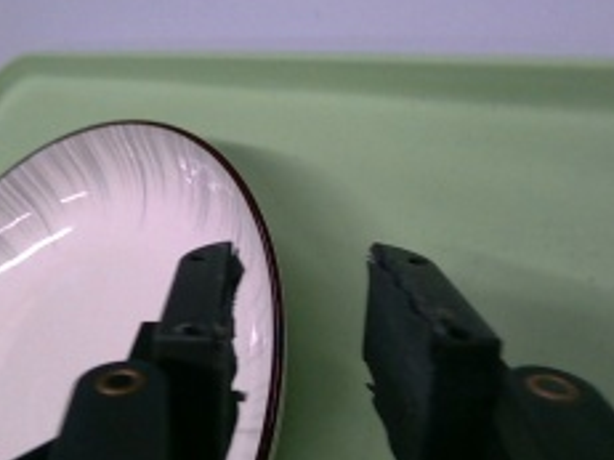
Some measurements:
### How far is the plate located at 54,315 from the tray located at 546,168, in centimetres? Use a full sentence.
The real-world distance between the plate located at 54,315 and the tray located at 546,168 is approximately 17.0 cm.

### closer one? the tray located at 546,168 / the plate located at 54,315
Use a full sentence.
For the tray located at 546,168 versus the plate located at 54,315, closer to the camera is the tray.

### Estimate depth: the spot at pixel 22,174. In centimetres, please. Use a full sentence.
The distance between the lens and the spot at pixel 22,174 is 20.8 cm.

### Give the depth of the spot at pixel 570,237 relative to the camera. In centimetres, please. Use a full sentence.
Measured from the camera, the spot at pixel 570,237 is 14.1 cm away.

